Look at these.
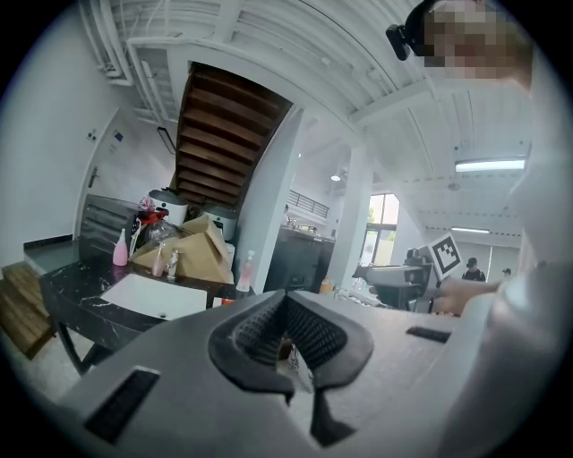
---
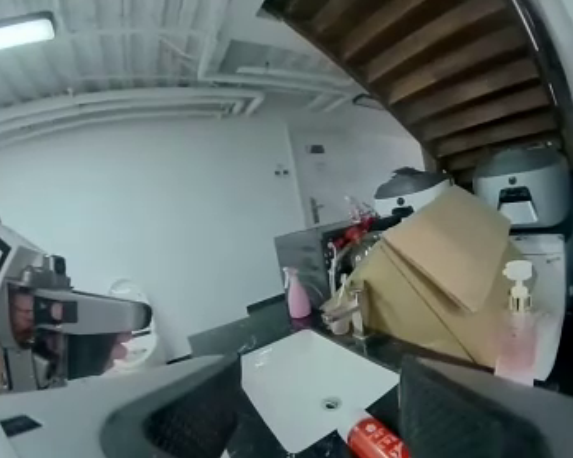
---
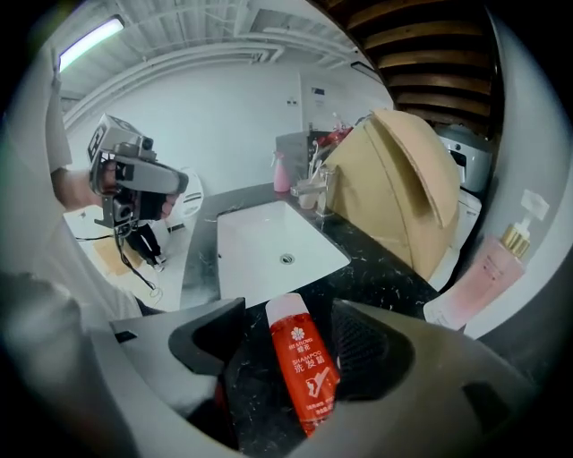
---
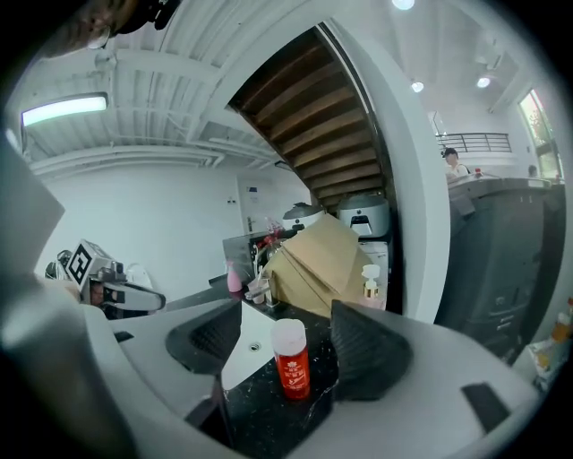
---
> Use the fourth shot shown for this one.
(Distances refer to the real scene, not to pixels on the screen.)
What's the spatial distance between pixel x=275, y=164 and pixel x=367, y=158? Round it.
7 ft
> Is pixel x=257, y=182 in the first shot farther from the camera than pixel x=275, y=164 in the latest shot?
No
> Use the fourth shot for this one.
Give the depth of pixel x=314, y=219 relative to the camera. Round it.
5 ft
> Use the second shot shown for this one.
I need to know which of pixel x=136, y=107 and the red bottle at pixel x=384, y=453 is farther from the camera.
Pixel x=136, y=107
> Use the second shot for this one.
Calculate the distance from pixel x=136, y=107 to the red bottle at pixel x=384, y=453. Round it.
9 ft
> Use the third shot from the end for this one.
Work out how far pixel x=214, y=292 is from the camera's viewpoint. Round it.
8 ft
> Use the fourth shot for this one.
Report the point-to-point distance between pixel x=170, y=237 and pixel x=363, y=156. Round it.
10 ft
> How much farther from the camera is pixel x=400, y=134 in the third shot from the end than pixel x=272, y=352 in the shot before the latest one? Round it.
13 ft
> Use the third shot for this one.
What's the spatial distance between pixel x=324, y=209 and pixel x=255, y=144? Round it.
7 ft
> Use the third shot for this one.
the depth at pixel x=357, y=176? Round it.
1 ft
